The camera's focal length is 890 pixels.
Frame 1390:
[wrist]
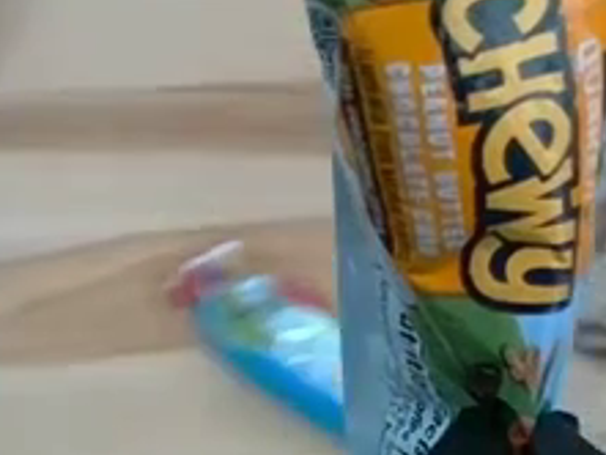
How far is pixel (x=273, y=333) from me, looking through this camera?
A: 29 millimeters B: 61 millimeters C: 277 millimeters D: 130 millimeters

C

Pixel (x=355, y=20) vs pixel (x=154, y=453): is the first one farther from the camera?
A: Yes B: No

B

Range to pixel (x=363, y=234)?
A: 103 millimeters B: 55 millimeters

A

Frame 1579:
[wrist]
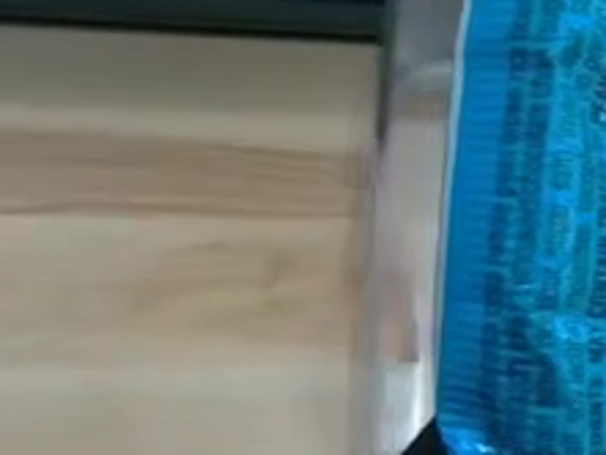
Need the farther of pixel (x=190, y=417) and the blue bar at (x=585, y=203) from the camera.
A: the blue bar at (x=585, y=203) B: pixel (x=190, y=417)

B

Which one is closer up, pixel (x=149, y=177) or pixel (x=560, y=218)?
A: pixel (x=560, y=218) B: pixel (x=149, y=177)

A

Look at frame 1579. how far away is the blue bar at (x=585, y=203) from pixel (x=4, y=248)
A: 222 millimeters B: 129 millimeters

A

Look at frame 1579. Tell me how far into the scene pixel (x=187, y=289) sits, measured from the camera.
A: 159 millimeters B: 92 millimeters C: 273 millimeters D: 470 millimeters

C

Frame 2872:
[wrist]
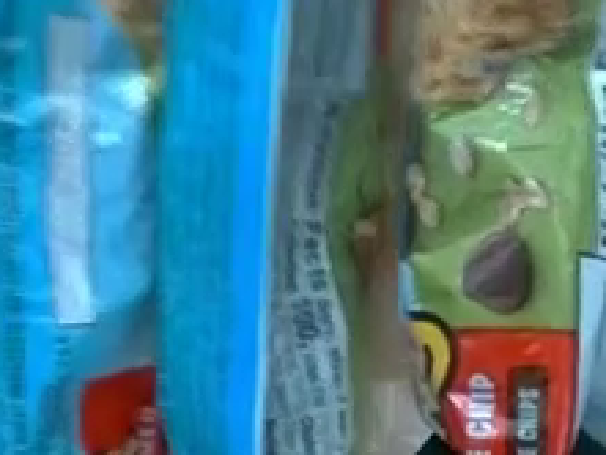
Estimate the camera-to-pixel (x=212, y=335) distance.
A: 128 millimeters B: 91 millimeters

A

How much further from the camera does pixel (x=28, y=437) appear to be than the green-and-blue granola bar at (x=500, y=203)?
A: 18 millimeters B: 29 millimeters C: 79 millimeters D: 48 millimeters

D

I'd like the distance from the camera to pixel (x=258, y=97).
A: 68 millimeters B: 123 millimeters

B

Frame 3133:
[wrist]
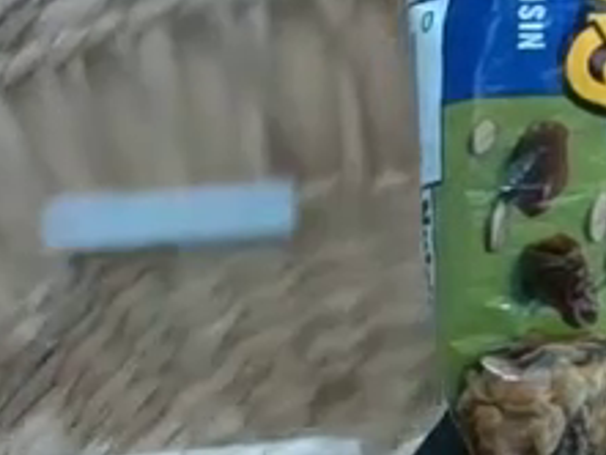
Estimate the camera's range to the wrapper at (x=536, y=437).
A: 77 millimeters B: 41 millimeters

A

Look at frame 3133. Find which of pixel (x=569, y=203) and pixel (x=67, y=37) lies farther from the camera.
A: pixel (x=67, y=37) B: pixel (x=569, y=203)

A

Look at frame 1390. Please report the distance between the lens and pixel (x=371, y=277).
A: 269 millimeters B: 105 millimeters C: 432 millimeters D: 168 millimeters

B

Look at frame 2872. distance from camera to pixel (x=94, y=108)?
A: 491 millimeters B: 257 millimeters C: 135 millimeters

C

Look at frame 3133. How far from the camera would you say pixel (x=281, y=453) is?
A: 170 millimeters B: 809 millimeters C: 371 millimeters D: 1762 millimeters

A

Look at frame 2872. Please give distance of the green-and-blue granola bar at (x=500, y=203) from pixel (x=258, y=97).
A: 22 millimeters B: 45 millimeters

B

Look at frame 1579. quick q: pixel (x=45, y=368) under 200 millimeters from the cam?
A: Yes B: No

B

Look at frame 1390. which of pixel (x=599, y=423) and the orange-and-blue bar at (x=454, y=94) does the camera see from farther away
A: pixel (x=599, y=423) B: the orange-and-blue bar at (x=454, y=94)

A

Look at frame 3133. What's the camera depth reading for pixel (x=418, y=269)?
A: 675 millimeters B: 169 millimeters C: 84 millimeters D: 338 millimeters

B

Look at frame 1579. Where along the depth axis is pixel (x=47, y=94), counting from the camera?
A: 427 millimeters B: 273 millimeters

B

